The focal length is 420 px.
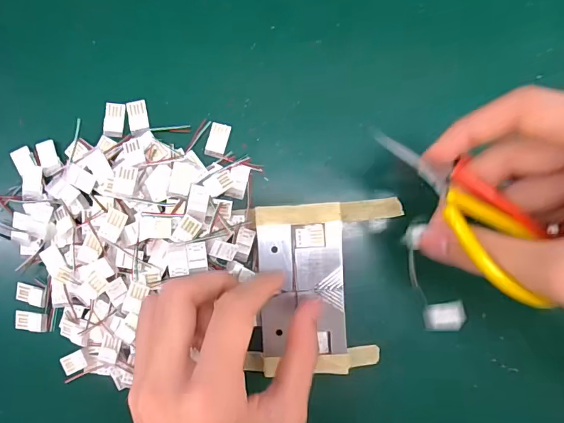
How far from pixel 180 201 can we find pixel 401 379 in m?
0.17

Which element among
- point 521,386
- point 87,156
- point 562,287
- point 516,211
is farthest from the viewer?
point 521,386

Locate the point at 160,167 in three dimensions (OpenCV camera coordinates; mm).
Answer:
(-72, -25, 245)

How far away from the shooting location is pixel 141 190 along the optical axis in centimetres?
24.0

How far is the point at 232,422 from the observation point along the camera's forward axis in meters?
0.16

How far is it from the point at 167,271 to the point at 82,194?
7.0cm

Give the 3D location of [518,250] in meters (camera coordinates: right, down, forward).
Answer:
(0.100, 0.018, 0.198)

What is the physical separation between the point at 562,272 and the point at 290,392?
12.1 cm

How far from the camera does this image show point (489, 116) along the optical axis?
0.663 feet

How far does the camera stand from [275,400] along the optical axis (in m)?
0.19

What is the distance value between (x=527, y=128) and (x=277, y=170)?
12.4 centimetres

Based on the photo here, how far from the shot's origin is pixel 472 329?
10.54 inches

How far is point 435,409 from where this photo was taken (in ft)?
0.86

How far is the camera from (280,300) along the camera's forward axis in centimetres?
24.7

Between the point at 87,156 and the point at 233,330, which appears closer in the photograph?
the point at 233,330

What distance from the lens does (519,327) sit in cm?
26.8

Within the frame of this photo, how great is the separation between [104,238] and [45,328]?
7.4 cm

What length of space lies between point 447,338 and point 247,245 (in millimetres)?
134

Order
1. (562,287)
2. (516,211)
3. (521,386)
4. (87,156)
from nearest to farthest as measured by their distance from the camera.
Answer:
(562,287) < (516,211) < (87,156) < (521,386)

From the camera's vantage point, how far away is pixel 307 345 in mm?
210

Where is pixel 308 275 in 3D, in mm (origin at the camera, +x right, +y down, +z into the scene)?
(14, 39, 251)

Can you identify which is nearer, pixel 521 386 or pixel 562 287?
pixel 562 287

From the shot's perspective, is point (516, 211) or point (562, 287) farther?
point (516, 211)
